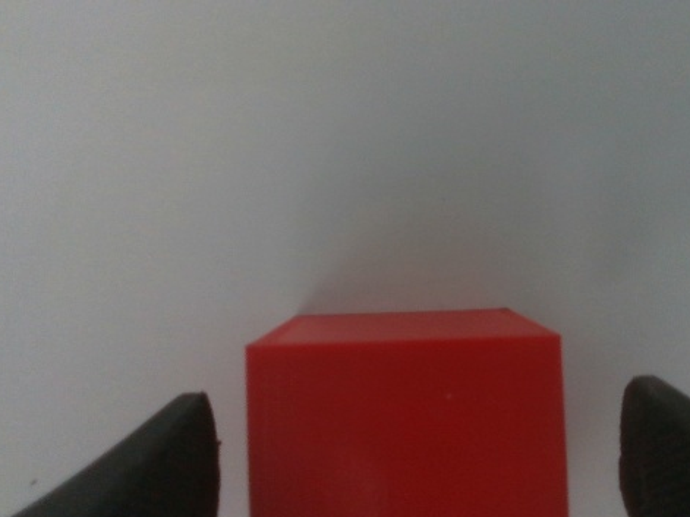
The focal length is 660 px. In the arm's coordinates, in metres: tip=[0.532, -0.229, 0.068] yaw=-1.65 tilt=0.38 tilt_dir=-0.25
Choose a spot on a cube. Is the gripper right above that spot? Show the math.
Cube: pixel (405, 418)
Going straight down, the gripper lands at: (423, 429)
Gap right in the image ≈ -0.003 m
Gap up in the image ≈ 0.002 m
Image right, in the arm's axes = (cos(yaw), sin(yaw)) = (cos(-1.65), sin(-1.65)) = (-0.079, -0.997)
Image up, in the arm's axes = (-sin(yaw), cos(yaw)) = (0.997, -0.079)
Move = gap right * image right + gap up * image up = -0.003 * (-0.079, -0.997) + 0.002 * (0.997, -0.079) = (0.002, 0.003) m
Target = tip + move = (0.532, -0.229) + (0.002, 0.003) = (0.534, -0.226) m
Distance to move = sqrt(0.002^2 + 0.003^2) = 0.004 m
Lined up (within 0.02 m)? 0.004 < 0.02, so yes
